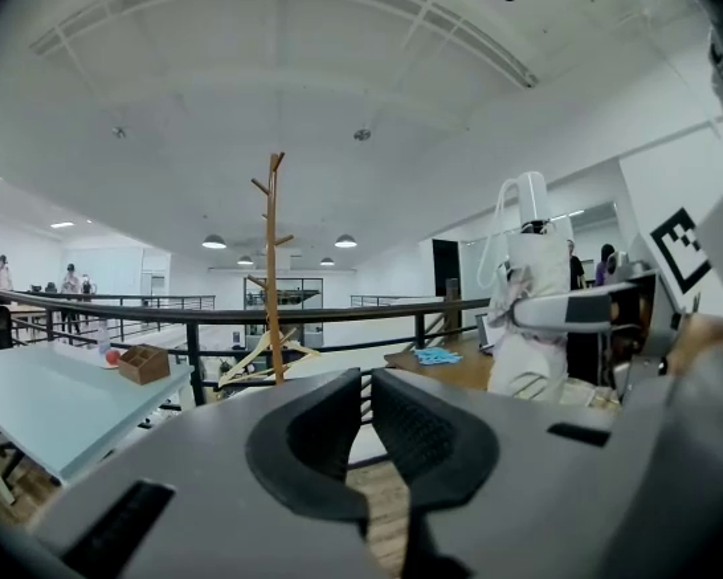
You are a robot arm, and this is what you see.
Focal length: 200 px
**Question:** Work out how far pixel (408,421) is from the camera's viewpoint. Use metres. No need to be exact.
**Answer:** 0.08 metres

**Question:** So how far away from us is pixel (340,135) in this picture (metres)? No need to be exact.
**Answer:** 2.69 metres

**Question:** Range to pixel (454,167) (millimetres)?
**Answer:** 2922 millimetres

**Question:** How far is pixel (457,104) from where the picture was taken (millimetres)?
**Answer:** 2092 millimetres

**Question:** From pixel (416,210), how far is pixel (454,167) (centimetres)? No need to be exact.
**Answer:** 122 centimetres

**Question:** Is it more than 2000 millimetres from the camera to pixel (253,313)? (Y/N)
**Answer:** N

